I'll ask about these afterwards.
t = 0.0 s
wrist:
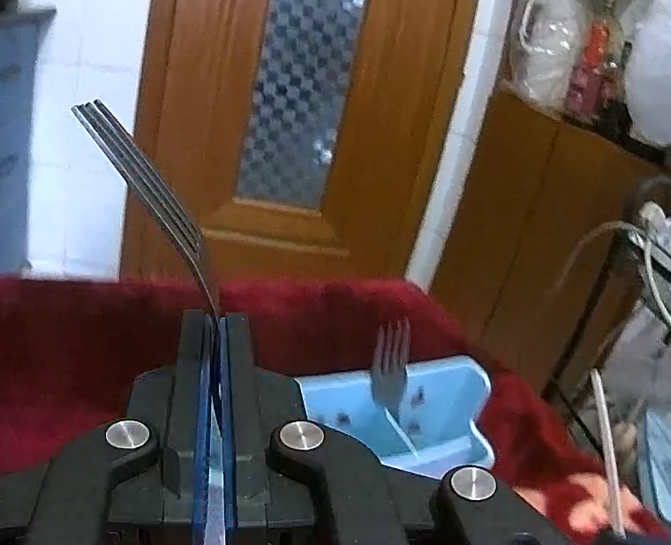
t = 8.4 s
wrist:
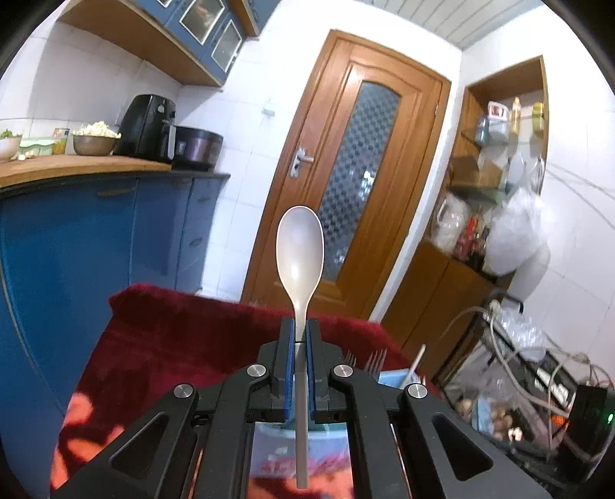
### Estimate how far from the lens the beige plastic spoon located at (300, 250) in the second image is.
0.139 m

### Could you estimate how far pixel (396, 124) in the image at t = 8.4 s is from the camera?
1.160 m

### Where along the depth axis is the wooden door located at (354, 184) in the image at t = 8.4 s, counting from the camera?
1.301 m

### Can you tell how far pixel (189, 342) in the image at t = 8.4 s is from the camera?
0.315 m

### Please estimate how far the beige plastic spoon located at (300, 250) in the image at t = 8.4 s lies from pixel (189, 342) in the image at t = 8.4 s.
0.276 m

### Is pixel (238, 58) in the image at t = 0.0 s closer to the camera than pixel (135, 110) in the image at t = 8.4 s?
No

